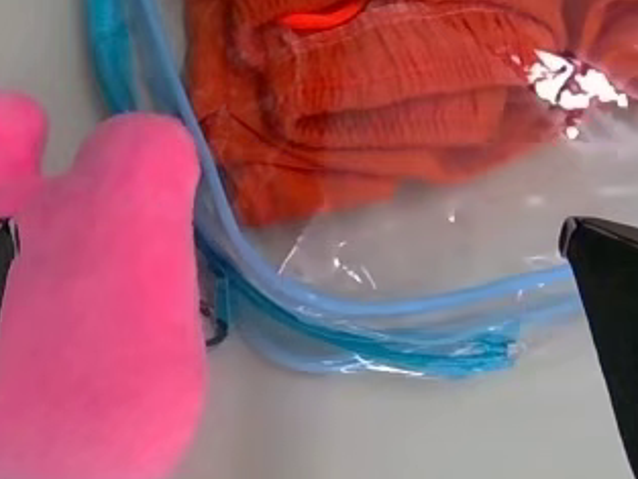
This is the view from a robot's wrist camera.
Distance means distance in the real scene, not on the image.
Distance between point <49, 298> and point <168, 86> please It comes to 91 millimeters.
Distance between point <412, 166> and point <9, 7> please It comes to 152 millimeters.
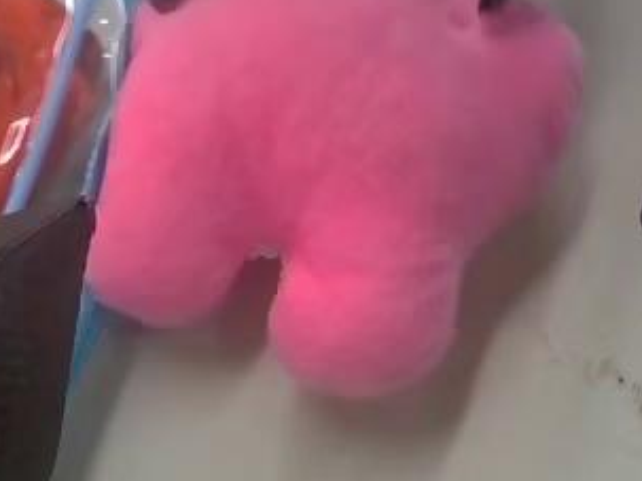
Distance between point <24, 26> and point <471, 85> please It comes to 109 millimeters.
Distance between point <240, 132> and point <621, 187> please It comes to 91 millimeters.
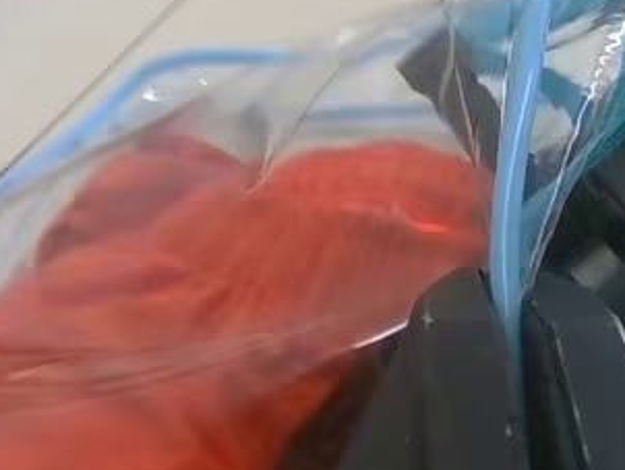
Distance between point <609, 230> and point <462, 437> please It comes to 76 millimeters.
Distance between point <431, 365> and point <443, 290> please It comes to 14 millimeters.
